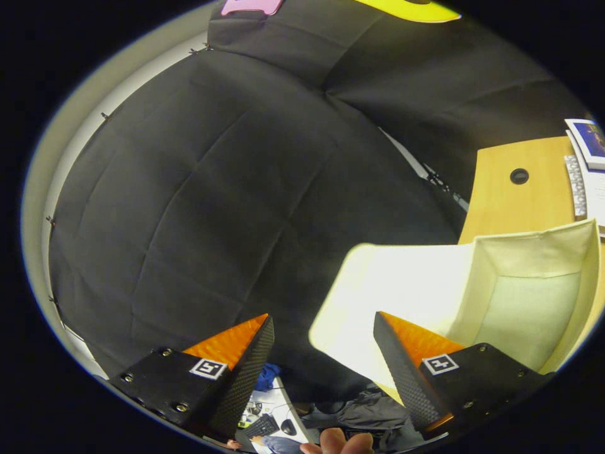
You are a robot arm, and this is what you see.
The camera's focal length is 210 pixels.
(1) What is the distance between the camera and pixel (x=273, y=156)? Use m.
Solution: approximately 0.650 m
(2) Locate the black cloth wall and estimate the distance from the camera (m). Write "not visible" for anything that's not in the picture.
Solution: (x=217, y=208), 0.597 m
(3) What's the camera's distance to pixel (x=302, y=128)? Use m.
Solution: approximately 0.668 m
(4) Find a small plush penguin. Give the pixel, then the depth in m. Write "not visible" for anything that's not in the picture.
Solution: not visible
